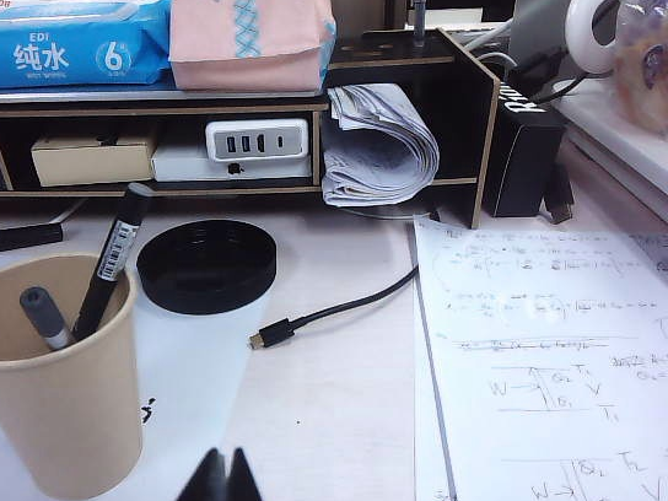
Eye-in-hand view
I need to move sideways to line up with the marker at column 134, row 204, and the move is 2.1 inches left.
The off-center distance of the black round lid from the gripper centerline is 2.0 inches left.
In this image, the cup at column 63, row 405 sits on the gripper's left.
Along the camera's viewing axis, the marker at column 134, row 204 is 8.7 inches out.
To be level with the cup at column 63, row 405, the gripper must still advance 3.3 inches.
